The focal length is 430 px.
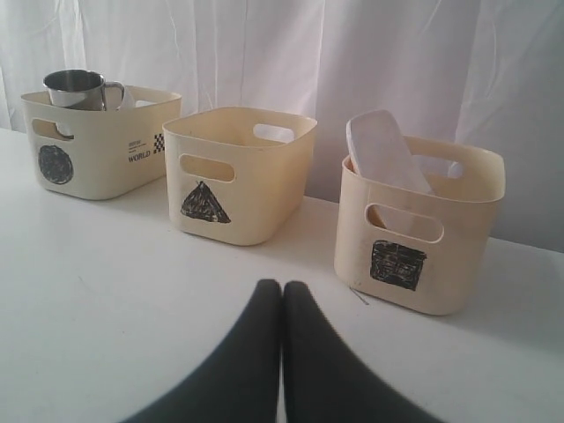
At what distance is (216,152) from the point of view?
1.770ft

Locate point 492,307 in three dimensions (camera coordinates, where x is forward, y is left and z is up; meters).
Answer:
(0.518, -0.249, -0.137)

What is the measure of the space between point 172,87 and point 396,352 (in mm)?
717

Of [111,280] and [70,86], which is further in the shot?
[70,86]

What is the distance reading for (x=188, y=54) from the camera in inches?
34.93

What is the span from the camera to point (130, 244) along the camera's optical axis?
578 millimetres

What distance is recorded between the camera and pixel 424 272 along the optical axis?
47.3cm

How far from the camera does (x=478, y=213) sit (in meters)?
0.422

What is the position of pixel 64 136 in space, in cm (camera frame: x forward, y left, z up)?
(65.9, 32.5, 8.5)

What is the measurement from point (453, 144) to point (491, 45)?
0.550 feet

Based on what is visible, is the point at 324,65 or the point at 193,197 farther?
the point at 324,65

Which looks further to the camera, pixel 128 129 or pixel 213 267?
pixel 128 129

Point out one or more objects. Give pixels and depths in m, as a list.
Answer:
- square bin [414,228]: 0.478 m

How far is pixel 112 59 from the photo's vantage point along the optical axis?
96.0 cm

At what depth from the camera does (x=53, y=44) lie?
1.004m

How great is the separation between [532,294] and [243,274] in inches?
14.41

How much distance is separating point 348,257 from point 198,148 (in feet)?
0.752

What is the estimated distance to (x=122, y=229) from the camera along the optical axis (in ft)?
2.019
